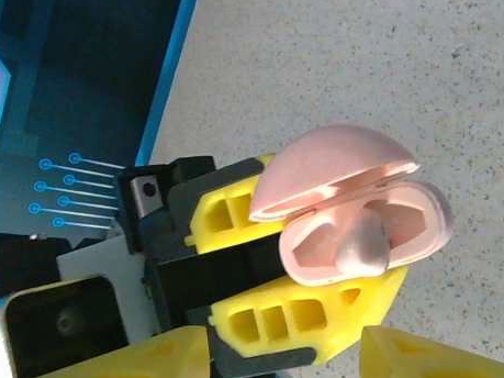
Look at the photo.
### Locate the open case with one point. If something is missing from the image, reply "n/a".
(413, 213)

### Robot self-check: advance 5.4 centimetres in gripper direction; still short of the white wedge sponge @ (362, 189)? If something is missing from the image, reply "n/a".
n/a

